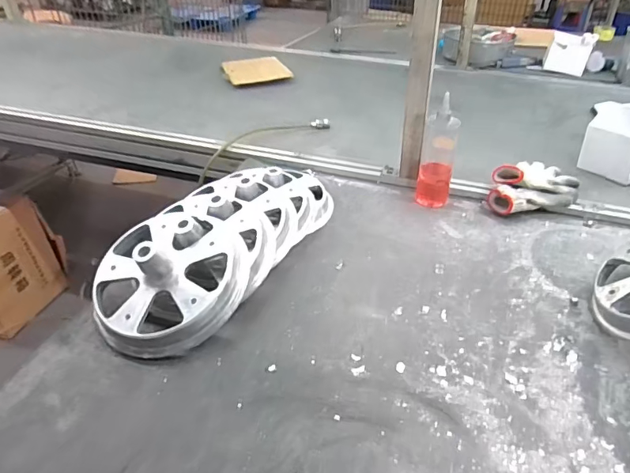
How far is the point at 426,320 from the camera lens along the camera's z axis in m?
0.62

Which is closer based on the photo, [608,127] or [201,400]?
[201,400]

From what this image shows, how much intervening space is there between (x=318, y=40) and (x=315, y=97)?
0.56m

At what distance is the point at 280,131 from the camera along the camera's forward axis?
1076 mm

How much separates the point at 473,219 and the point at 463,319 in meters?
0.25

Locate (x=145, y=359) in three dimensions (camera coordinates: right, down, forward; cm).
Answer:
(-20.7, 15.1, 57.6)

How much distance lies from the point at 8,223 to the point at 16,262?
0.13m

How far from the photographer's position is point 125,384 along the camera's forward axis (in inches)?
21.59

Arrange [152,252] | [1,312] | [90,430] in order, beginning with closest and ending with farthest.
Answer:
[90,430], [152,252], [1,312]

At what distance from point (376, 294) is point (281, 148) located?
1.580 feet

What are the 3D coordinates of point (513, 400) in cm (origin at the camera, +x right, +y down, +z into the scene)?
(23.2, 19.2, 51.0)

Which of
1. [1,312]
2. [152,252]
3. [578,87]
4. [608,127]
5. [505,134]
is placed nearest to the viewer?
[152,252]

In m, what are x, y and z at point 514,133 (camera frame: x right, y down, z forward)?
(0.505, -0.262, 1.106)

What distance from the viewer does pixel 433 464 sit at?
1.499 feet

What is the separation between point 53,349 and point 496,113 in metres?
1.10

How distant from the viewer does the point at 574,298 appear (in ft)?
2.07

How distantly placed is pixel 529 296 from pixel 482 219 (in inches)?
7.71

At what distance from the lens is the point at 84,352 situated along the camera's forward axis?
0.59 metres

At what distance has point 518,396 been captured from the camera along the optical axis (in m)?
0.52

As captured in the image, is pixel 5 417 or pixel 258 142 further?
pixel 258 142

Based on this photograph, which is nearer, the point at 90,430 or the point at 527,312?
the point at 90,430

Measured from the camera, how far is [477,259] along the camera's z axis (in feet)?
2.33

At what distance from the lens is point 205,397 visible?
1.736 ft
